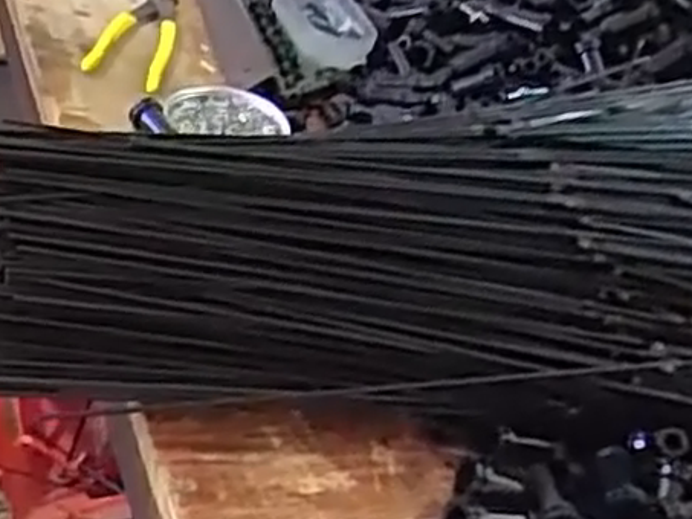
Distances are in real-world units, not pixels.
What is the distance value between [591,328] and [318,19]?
0.430 meters

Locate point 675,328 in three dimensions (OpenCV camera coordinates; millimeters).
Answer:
(161, 33, 592)

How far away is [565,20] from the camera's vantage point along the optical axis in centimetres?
88.2

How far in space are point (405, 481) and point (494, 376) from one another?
0.068 m

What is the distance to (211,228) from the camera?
53.1 centimetres

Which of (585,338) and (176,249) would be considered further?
(585,338)

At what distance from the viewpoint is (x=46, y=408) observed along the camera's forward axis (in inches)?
50.78

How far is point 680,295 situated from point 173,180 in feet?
0.879

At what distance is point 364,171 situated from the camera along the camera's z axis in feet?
1.892

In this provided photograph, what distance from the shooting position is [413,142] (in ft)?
1.992

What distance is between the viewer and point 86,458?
50.87 inches

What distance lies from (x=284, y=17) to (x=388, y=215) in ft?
1.312

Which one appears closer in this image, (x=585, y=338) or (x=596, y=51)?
(x=585, y=338)

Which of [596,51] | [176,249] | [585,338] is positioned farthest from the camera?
[596,51]

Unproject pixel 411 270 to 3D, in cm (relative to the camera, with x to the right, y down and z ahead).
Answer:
(3.1, 0.5, 56.5)

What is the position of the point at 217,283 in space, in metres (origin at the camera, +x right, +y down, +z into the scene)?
(-0.063, 0.012, 0.526)

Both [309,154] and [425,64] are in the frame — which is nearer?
[309,154]

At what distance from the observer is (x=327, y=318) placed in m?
0.543

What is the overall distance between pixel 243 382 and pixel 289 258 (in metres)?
0.067

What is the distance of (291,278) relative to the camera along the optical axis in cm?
54.4

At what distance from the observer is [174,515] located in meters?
0.491

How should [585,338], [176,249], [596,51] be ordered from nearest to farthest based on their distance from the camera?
[176,249]
[585,338]
[596,51]

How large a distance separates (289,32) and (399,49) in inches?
3.71
